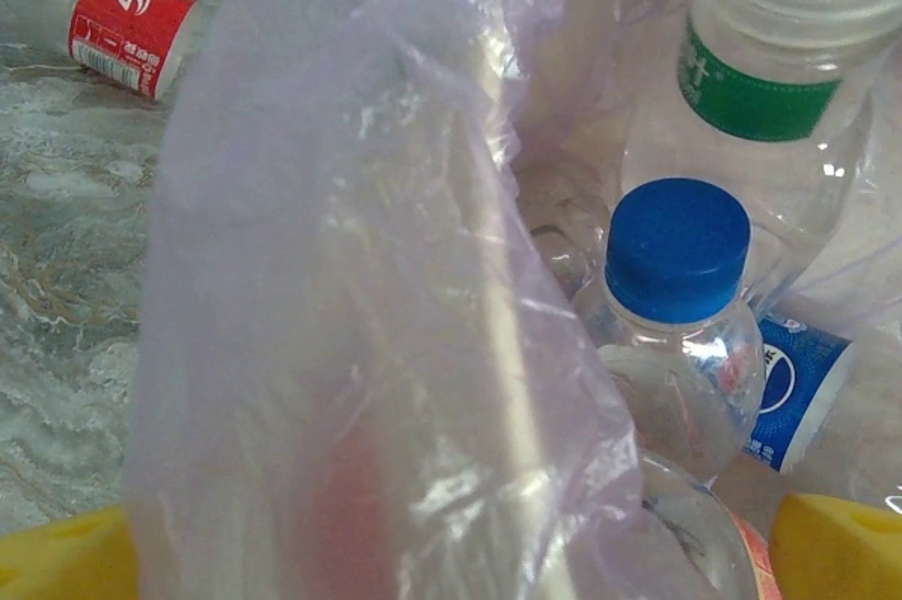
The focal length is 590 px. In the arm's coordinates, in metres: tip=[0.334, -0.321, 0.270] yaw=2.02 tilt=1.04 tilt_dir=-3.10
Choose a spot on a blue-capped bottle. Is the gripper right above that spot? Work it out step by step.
Blue-capped bottle: at (668, 320)
Going straight down, the gripper lands at: (183, 582)
Gap right in the picture ≈ 0.049 m
Gap up in the picture ≈ 0.046 m
Picture right, in the arm's axes = (cos(yaw), sin(yaw)) = (cos(2.02), sin(2.02)) = (-0.434, 0.901)
Picture up, in the arm's axes = (-sin(yaw), cos(yaw)) = (-0.901, -0.434)
Move = gap right · picture right + gap up · picture up = 0.049 · (-0.434, 0.901) + 0.046 · (-0.901, -0.434) = (-0.063, 0.024) m
Target = tip + move = (0.334, -0.321) + (-0.063, 0.024) = (0.271, -0.297) m
Length of the move = √((-0.063)² + 0.024²) = 0.067 m
Lined up (within 0.02 m)? 0.067 ≥ 0.02, so no
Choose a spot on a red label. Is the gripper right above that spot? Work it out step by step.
Red label: at (128, 14)
Going straight down, the gripper lands at: (183, 582)
Gap right in the picture ≈ -0.092 m
Gap up in the picture ≈ 0.267 m
Picture right, in the arm's axes = (cos(yaw), sin(yaw)) = (cos(2.02), sin(2.02)) = (-0.434, 0.901)
Picture up, in the arm's axes = (-sin(yaw), cos(yaw)) = (-0.901, -0.434)
Move = gap right · picture right + gap up · picture up = -0.092 · (-0.434, 0.901) + 0.267 · (-0.901, -0.434) = (-0.201, -0.199) m
Target = tip + move = (0.334, -0.321) + (-0.201, -0.199) = (0.133, -0.520) m
Length of the move = √((-0.201)² + (-0.199)²) = 0.283 m
Lined up (within 0.02 m)? 0.283 ≥ 0.02, so no
